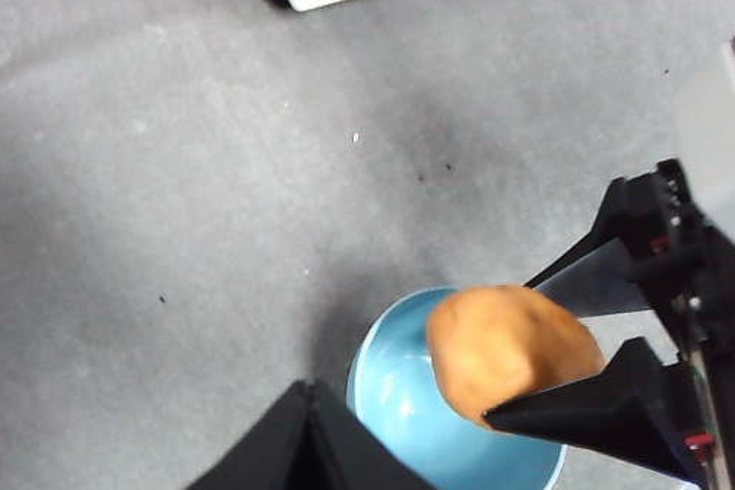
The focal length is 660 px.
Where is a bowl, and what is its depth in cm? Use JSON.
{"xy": [414, 416], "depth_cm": 38.2}
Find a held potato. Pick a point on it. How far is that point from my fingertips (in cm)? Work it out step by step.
Where the fingertips would meet: at (312, 428), depth ≈ 12.3 cm
Held potato: at (509, 347), depth ≈ 26.8 cm
Ahead = object depth − fingertip depth = 26.8 − 12.3 = 14.5 cm
Right of the fingertips ≈ 8.0 cm
Down from the fingertips ≈ 0.2 cm
Total distance = √(ahead² + right² + down²) = √(14.5² + 8.0² + 0.2²) = 16.6 cm
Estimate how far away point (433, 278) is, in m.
0.419
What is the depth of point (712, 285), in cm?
22.5
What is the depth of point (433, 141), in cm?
45.4
